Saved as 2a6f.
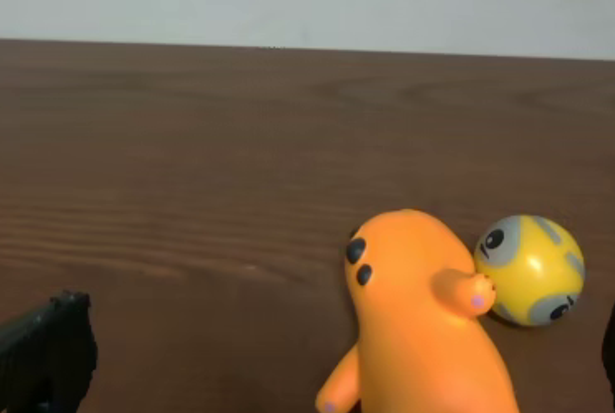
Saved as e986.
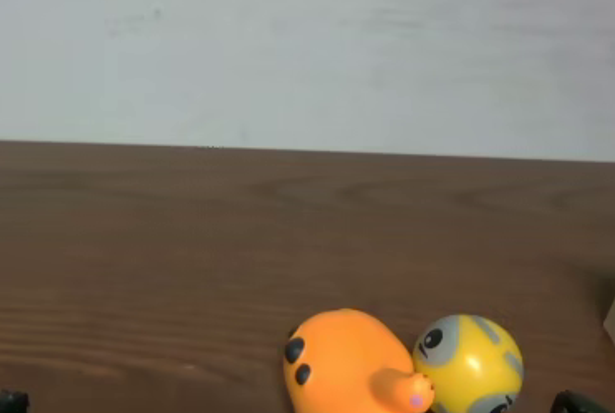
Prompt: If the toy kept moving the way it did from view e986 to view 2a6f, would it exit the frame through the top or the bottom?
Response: The top.

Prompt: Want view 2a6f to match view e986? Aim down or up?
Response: Up.

